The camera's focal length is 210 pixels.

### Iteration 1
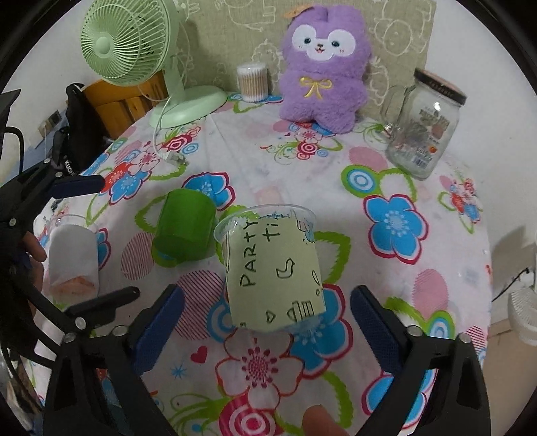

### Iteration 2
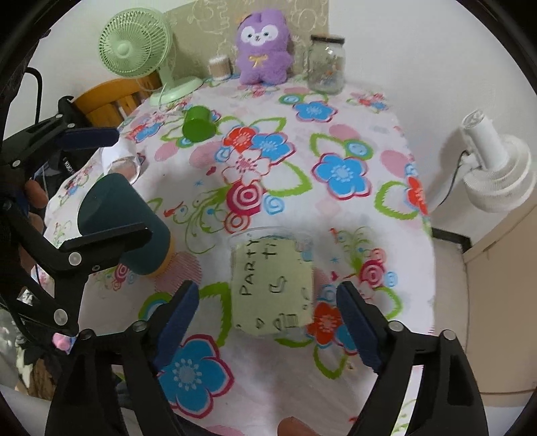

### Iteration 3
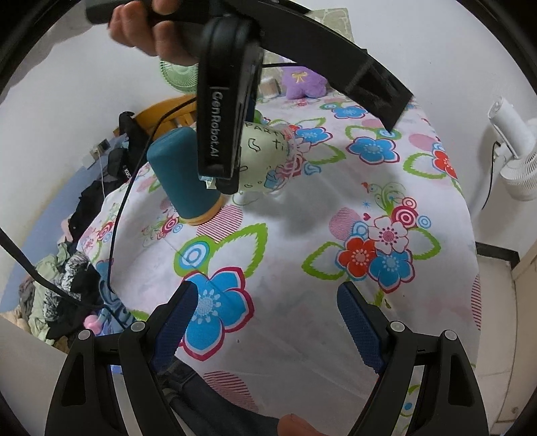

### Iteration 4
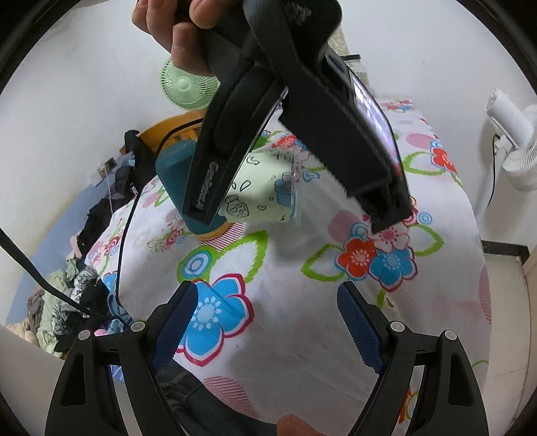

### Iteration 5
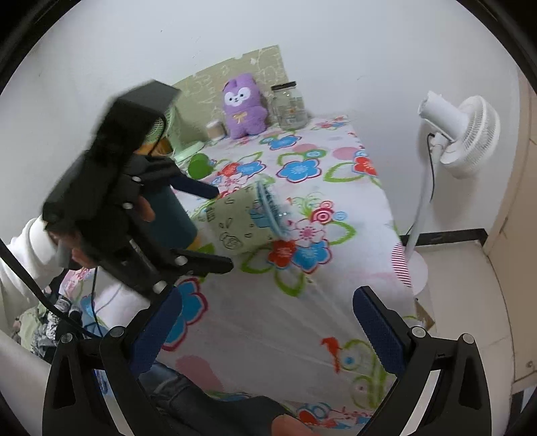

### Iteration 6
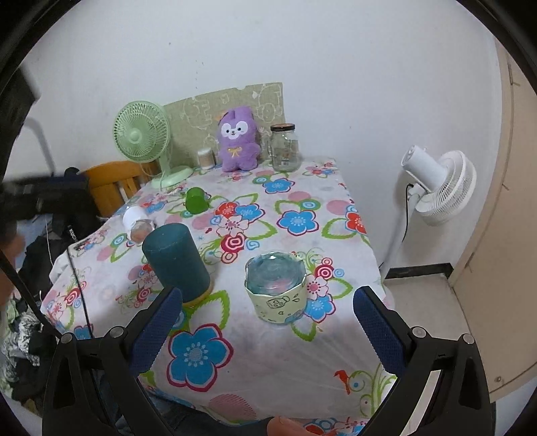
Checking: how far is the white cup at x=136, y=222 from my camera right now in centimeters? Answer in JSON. {"answer_cm": 36.4}
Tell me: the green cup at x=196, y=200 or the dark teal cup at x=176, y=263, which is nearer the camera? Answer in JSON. {"answer": "dark teal cup"}
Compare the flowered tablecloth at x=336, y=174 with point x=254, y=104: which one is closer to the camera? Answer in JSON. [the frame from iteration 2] {"answer": "flowered tablecloth at x=336, y=174"}
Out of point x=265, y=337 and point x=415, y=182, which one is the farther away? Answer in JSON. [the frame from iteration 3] {"answer": "point x=415, y=182"}
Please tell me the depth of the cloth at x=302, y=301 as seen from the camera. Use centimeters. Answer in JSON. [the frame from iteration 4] {"answer_cm": 15.0}
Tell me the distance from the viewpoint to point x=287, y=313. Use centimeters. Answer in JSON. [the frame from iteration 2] {"answer_cm": 12.0}
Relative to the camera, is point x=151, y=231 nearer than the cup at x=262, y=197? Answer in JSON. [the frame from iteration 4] {"answer": false}
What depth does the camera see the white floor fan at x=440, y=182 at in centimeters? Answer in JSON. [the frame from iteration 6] {"answer_cm": 47.2}
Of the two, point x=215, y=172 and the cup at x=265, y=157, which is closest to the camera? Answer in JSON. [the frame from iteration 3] {"answer": "point x=215, y=172"}
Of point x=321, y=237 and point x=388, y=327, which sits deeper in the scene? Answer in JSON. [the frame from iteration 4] {"answer": "point x=321, y=237"}
